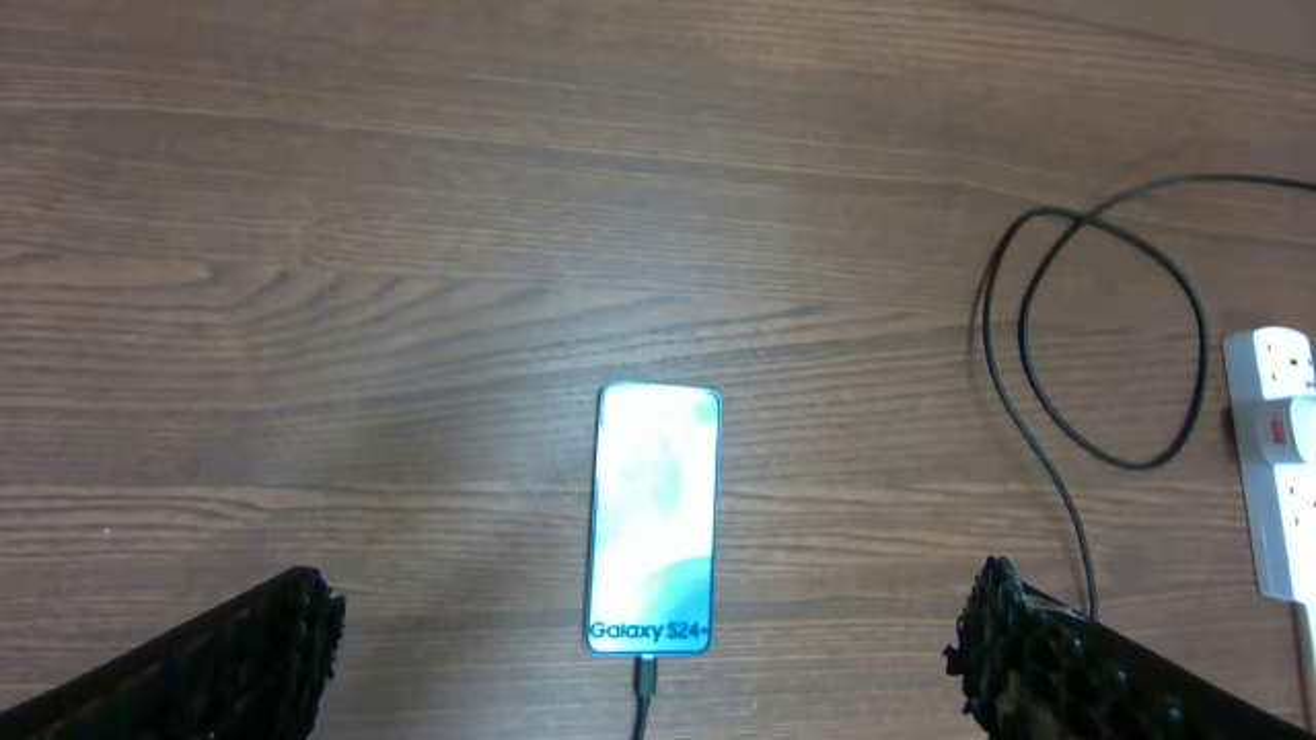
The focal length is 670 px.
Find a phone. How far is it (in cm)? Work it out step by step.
Pixel: (661, 420)
Endpoints: (647, 654), (659, 385)
Apparent span = sqrt((659 - 647)^2 + (654 - 385)^2) = 269 px
True span ≈ 15.9 cm
Depth = focal length * true span / apparent span = 670 * 15.9 / 269 = 39.6 cm
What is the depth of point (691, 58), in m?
0.46
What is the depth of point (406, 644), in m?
0.37
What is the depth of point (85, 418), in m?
0.35
